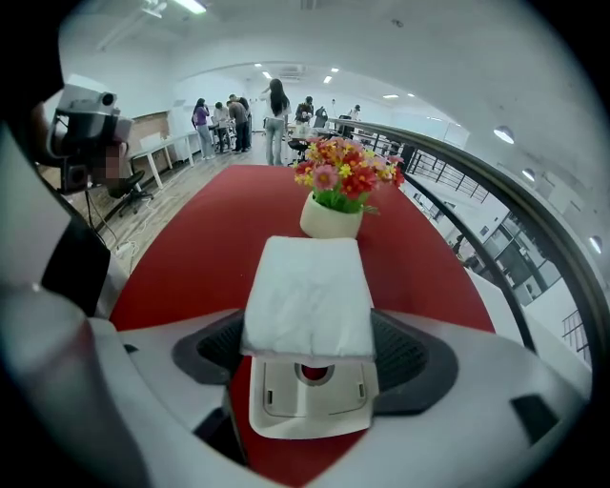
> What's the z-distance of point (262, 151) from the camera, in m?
3.704 m.
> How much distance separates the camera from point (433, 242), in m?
0.355 m.
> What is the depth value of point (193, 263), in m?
0.229 m.
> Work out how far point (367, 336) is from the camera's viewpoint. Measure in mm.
74 mm.
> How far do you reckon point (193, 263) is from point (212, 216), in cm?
14.4 cm.
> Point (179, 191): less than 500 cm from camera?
Yep.
